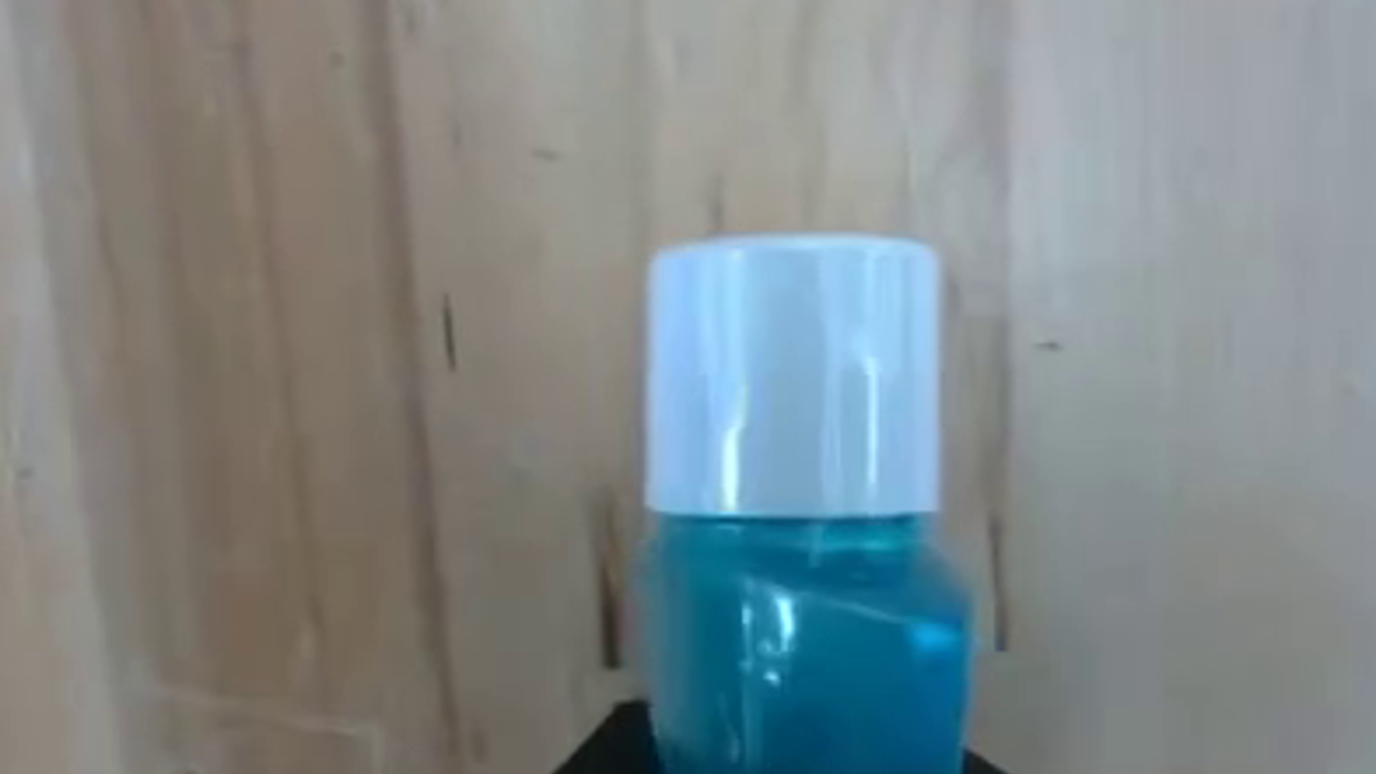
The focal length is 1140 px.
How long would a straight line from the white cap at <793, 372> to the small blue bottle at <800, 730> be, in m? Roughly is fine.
0.03 m.

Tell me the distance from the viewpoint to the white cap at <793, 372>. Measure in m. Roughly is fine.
0.09 m.

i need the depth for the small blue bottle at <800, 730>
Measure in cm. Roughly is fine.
8 cm.

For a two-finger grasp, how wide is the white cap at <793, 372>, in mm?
24 mm.

